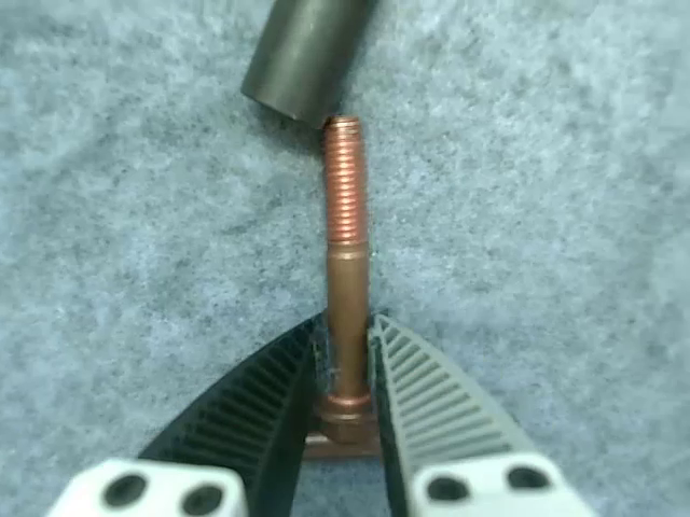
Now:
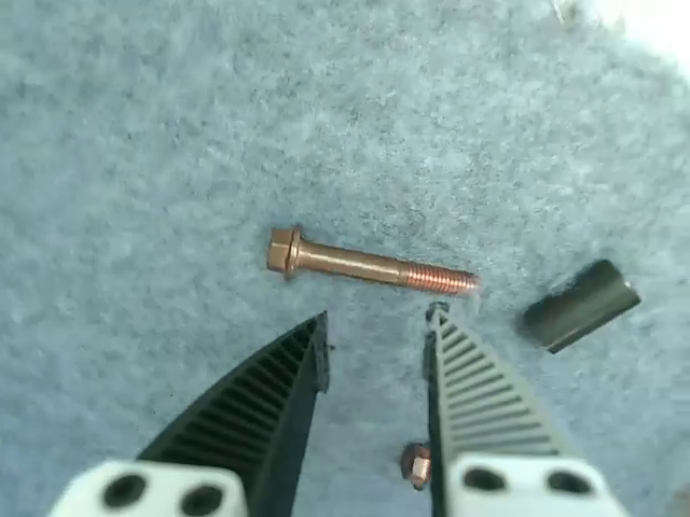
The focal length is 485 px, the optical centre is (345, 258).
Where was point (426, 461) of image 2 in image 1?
hidden
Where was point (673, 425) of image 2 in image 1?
[616, 212]
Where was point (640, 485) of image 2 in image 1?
[627, 342]
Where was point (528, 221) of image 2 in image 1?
out of view
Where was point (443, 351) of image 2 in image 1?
on the gripper
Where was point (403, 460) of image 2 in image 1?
hidden
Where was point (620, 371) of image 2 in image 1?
[474, 144]
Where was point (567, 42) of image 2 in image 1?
out of view
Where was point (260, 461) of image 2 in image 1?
on the gripper
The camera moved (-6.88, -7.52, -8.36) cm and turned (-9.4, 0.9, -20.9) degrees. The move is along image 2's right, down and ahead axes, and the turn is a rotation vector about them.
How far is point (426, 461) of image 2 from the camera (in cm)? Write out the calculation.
In image 1: hidden, so can't triangulate
Estimated depth ≈ 20.4 cm
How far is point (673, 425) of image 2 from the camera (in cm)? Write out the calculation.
In image 1: (616, 212)
Lens distortion: small
With the camera's turn undone = (616, 212) rotated by (9.4, -0.9, 20.9) degrees = (622, 233)
Disparity in y = 233 - 425 = -192 px
Pixels from centre = 233 - 258 = -25 px
Depth = (focal length × move down - pixels from centre × move ahead) / disparity = (485 × (-7.52) - (-25) × (-8.36)) / (-192) = (-3647.2 - 209) / (-192) = -3856.2 / (-192) = 20.1 cm
